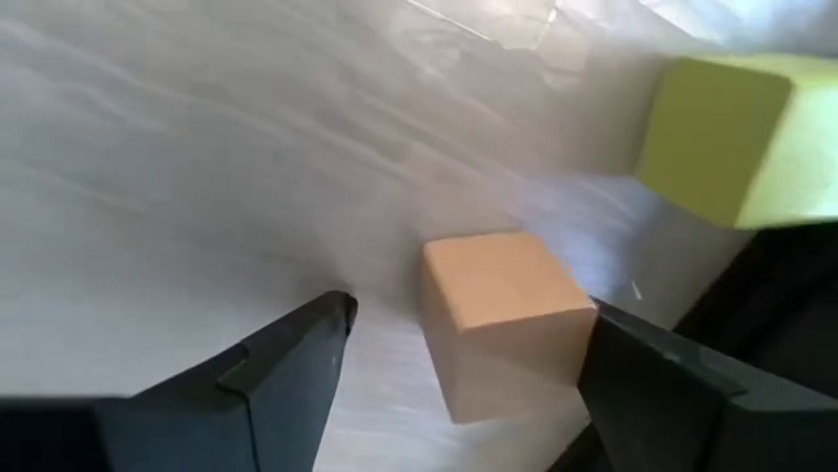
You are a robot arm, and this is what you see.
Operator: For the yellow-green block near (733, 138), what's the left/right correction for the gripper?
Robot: 50 mm to the right
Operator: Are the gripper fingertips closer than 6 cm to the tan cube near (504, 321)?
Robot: yes
